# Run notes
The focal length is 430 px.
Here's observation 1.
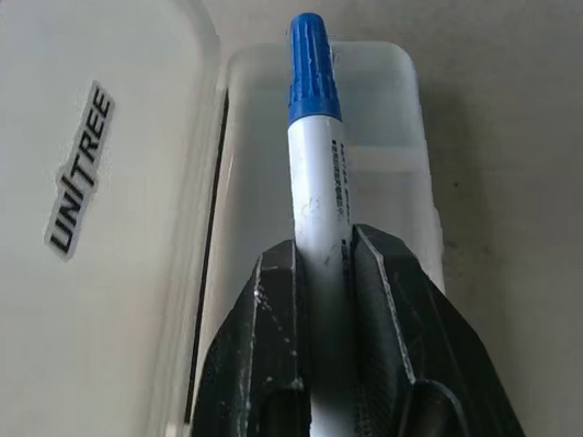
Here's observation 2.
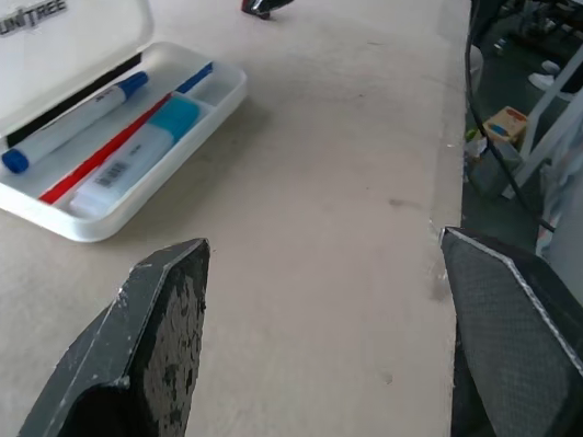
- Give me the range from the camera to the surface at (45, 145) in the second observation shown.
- 25.0 cm
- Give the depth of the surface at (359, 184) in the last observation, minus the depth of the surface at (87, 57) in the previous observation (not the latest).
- 17.1 cm
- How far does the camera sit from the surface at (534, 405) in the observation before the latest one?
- 13.5 cm
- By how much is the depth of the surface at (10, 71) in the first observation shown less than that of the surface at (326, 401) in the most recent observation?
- 8.4 cm
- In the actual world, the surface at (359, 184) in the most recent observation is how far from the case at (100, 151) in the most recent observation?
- 16.6 cm
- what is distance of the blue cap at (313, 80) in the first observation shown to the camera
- 11.3 cm
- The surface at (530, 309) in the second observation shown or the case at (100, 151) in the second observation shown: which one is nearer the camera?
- the surface at (530, 309) in the second observation shown
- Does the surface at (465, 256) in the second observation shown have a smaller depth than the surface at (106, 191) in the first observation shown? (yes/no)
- yes
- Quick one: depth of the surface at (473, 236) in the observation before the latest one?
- 16.6 cm
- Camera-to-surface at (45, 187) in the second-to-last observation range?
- 10.6 cm
